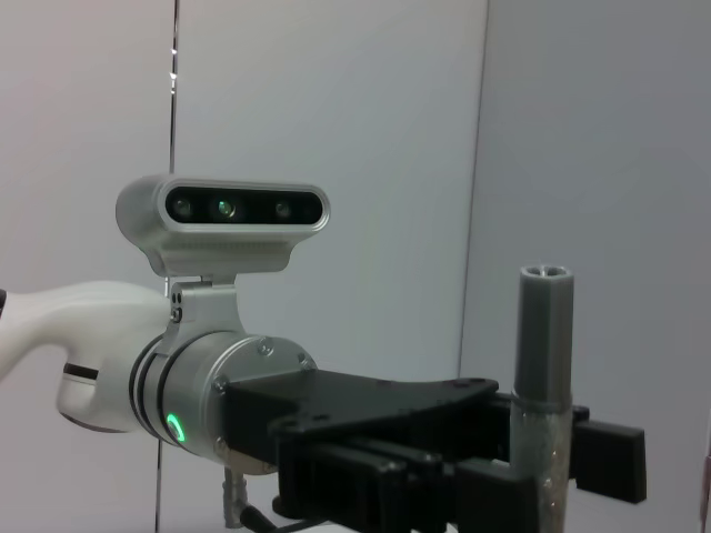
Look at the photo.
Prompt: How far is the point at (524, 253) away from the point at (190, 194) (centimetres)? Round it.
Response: 52 cm

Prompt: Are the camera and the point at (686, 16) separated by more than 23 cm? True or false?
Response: True

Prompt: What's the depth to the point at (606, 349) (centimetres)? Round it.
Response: 59 cm

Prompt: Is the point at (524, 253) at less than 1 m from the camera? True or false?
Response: True

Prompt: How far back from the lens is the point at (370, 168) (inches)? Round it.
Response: 31 in

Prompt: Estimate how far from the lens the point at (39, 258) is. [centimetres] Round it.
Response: 68 cm

